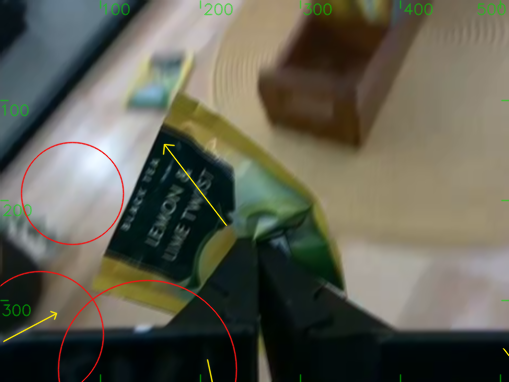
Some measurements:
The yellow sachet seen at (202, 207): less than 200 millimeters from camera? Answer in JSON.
{"result": true}

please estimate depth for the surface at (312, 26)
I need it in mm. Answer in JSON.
{"result_mm": 291}

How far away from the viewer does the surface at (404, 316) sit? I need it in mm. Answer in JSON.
{"result_mm": 222}

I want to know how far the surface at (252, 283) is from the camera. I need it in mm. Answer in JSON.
{"result_mm": 76}

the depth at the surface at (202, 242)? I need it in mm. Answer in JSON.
{"result_mm": 105}

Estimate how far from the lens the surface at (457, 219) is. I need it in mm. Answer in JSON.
{"result_mm": 238}

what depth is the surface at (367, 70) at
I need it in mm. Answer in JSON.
{"result_mm": 240}

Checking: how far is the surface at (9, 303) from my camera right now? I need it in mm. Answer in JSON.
{"result_mm": 252}

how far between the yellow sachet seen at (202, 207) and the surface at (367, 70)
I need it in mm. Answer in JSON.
{"result_mm": 183}

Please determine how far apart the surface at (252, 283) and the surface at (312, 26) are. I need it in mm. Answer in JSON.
{"result_mm": 268}

